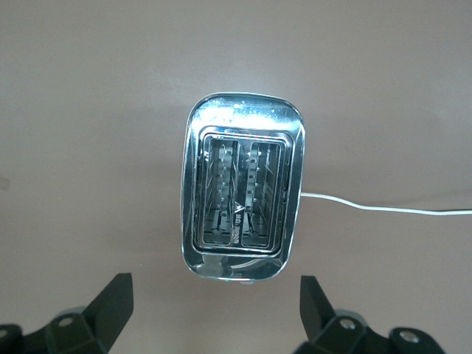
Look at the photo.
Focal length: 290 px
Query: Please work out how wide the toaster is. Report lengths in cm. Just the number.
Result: 15.6
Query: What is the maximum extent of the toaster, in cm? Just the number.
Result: 25.1
